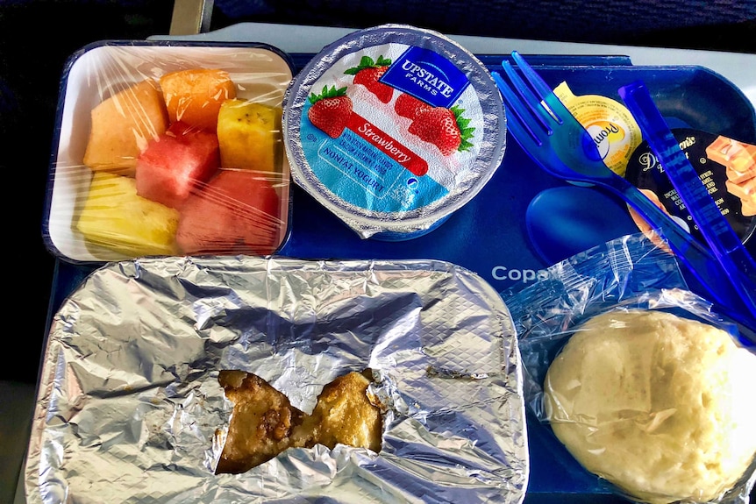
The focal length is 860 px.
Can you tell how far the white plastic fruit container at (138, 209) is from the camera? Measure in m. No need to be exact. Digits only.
0.33
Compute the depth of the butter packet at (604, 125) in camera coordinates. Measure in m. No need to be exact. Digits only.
0.36
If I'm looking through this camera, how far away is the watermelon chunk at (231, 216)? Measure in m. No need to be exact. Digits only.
0.33
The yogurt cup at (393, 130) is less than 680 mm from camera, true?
yes
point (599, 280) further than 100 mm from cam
yes
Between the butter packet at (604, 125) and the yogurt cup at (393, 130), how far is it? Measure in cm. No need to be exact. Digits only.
10
